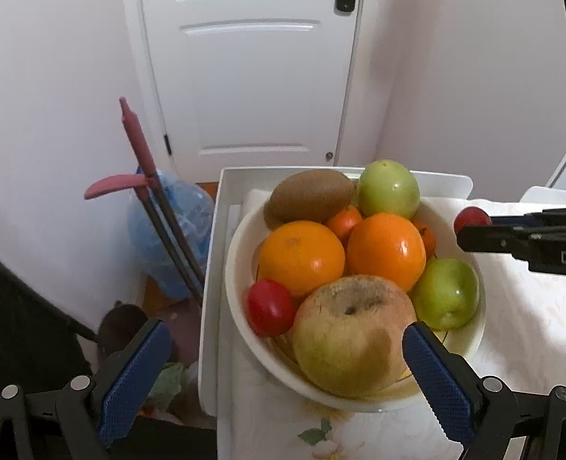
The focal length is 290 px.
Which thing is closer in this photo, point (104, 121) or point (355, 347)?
point (355, 347)

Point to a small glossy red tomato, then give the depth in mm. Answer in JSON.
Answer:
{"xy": [270, 306], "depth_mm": 160}

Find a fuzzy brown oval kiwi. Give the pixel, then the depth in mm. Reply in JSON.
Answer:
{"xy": [311, 196], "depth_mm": 200}

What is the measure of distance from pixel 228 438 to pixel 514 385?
230 mm

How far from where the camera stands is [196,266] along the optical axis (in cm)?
57.8

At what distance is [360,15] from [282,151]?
681 millimetres

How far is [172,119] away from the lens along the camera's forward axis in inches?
42.38

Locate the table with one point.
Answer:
[540, 330]

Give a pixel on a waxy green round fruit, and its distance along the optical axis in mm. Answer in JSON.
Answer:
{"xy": [389, 188], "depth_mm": 205}

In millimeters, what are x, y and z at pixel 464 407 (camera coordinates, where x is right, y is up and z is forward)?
(51, -49, 58)

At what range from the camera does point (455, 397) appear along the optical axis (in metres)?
0.06

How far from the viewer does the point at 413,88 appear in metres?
0.85

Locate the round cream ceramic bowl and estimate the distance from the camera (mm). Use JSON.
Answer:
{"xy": [238, 255], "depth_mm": 198}

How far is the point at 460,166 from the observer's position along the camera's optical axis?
2.183ft

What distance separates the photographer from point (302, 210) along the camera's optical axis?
202 mm

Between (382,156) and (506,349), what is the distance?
1.14 m

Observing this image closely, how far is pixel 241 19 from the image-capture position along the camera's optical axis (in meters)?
0.79

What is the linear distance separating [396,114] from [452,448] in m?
1.13

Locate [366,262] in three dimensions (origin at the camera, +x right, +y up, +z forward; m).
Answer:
(0.054, -0.021, 0.182)

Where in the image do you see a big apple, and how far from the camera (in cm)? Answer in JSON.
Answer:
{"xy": [349, 335], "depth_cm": 12.7}

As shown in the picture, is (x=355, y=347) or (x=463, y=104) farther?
(x=463, y=104)

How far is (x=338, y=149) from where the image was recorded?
4.148ft

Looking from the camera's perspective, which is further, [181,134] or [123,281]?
[181,134]
